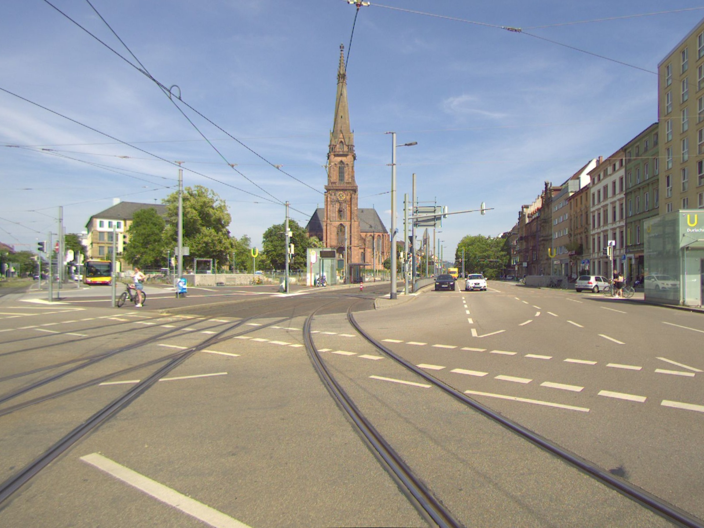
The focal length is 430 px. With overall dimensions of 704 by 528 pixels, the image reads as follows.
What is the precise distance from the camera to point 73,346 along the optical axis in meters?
8.96

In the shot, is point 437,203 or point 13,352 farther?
point 437,203

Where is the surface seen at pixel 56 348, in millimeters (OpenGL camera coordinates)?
(-5641, -1568, -8672)

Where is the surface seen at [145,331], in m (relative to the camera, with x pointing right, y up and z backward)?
(-5.11, -1.61, -11.11)

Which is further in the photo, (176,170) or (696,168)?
(696,168)

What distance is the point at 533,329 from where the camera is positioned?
10377 mm

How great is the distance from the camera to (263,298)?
78.1 ft

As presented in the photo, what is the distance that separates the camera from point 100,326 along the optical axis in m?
12.2

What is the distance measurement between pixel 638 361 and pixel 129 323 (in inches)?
490

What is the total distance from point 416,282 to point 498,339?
29037mm

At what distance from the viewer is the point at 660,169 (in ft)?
140

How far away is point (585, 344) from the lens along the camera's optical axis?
824 centimetres

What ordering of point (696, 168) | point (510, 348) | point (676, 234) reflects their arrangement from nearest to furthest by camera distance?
point (510, 348) < point (676, 234) < point (696, 168)

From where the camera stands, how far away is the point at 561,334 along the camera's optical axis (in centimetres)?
964

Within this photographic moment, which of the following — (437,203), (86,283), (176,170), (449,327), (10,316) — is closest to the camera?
(449,327)

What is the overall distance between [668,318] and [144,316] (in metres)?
16.7

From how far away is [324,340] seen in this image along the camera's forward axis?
950 centimetres

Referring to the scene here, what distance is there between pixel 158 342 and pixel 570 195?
81057 millimetres

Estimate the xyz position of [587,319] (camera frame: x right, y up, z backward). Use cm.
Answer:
(697, -158, -1240)

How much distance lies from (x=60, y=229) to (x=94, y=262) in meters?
14.0

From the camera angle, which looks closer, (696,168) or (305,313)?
(305,313)

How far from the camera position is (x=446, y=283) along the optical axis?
127 ft

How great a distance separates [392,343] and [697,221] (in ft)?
59.1
